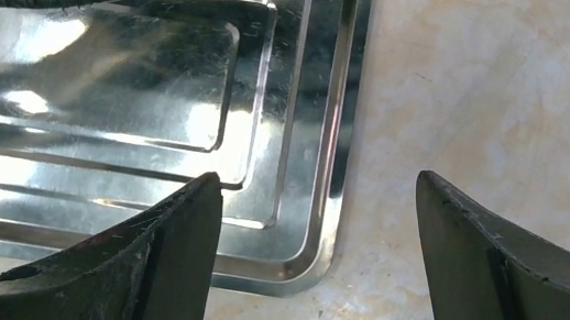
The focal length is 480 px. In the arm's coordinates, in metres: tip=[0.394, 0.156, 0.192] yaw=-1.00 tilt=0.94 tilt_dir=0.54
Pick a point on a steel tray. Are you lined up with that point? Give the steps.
Steel tray: pixel (51, 114)
Going straight down, the gripper lands at: (313, 164)
Gap right in the image ≈ -0.176 m
Gap up in the image ≈ 0.032 m
Image right, in the arm's axes = (cos(yaw), sin(yaw)) = (cos(-1.00), sin(-1.00)) = (0.540, -0.841)
Image up, in the arm's axes = (-sin(yaw), cos(yaw)) = (0.841, 0.540)
Move = gap right × image right + gap up × image up = -0.176 × (0.540, -0.841) + 0.032 × (0.841, 0.540) = (-0.068, 0.165) m
Target = tip + move = (0.394, 0.156) + (-0.068, 0.165) = (0.326, 0.321) m
Distance to move = √((-0.068)² + 0.165²) = 0.178 m
Lined up (within 0.02 m)? 0.178 ≥ 0.02, so no
